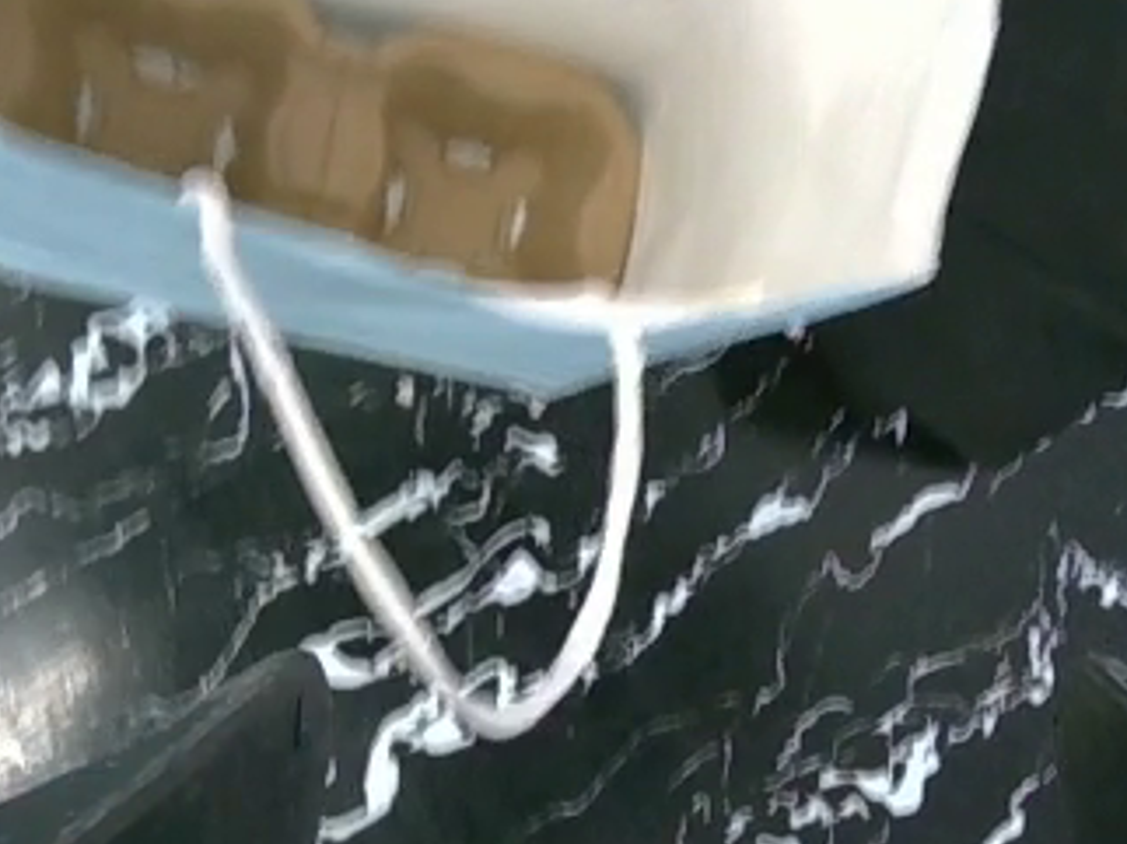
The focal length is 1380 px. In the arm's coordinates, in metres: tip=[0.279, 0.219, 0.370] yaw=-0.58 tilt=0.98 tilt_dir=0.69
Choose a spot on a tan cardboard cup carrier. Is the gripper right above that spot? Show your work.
Tan cardboard cup carrier: pixel (288, 99)
Going straight down, the gripper lands at: (289, 594)
Offset right in the image ≈ -0.007 m
Offset up in the image ≈ 0.162 m
Image right, in the arm's axes = (cos(yaw), sin(yaw)) = (cos(-0.58), sin(-0.58)) = (0.836, -0.548)
Image up, in the arm's axes = (-sin(yaw), cos(yaw)) = (0.548, 0.836)
Move = offset right * image right + offset up * image up = -0.007 * (0.836, -0.548) + 0.162 * (0.548, 0.836) = (0.083, 0.139) m
Goal = tip + move = (0.279, 0.219) + (0.083, 0.139) = (0.362, 0.358) m
Distance to move = sqrt(0.083^2 + 0.139^2) = 0.162 m
Lined up (within 0.02 m)? 0.162 >= 0.02, so no
